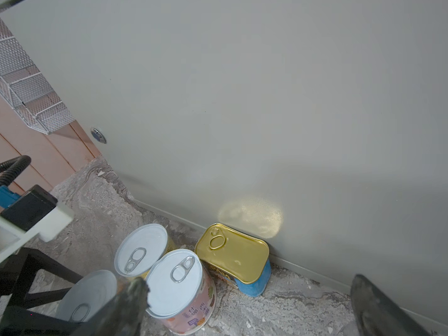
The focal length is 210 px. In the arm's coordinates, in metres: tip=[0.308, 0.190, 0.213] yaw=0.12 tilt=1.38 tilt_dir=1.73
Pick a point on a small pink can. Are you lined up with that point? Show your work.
Small pink can: pixel (178, 280)
Where the gripper would land, going straight down: below the image
Error right in the image: about -0.109 m
Error up in the image: about 0.079 m
Image right, in the arm's axes = (cos(yaw), sin(yaw)) = (cos(0.12), sin(0.12)) = (0.993, 0.120)
Image up, in the arm's axes = (-sin(yaw), cos(yaw)) = (-0.120, 0.993)
Move = error right * image right + error up * image up = -0.109 * (0.993, 0.120) + 0.079 * (-0.120, 0.993) = (-0.118, 0.065) m
Target = tip + move = (0.308, 0.190) + (-0.118, 0.065) = (0.190, 0.255) m
Distance to move = sqrt((-0.118)^2 + 0.065^2) = 0.135 m
Lined up (within 0.02 m)? 0.135 >= 0.02, so no
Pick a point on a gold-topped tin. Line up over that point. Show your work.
Gold-topped tin: pixel (231, 250)
Where the gripper would land, going straight down: below the image
Error right in the image: about -0.050 m
Error up in the image: about 0.114 m
Image right, in the arm's axes = (cos(yaw), sin(yaw)) = (cos(0.12), sin(0.12)) = (0.993, 0.120)
Image up, in the arm's axes = (-sin(yaw), cos(yaw)) = (-0.120, 0.993)
Move = error right * image right + error up * image up = -0.050 * (0.993, 0.120) + 0.114 * (-0.120, 0.993) = (-0.063, 0.107) m
Target = tip + move = (0.308, 0.190) + (-0.063, 0.107) = (0.245, 0.297) m
Distance to move = sqrt((-0.063)^2 + 0.107^2) = 0.124 m
Lined up before moving (within 0.02 m)? 0.124 >= 0.02, so no
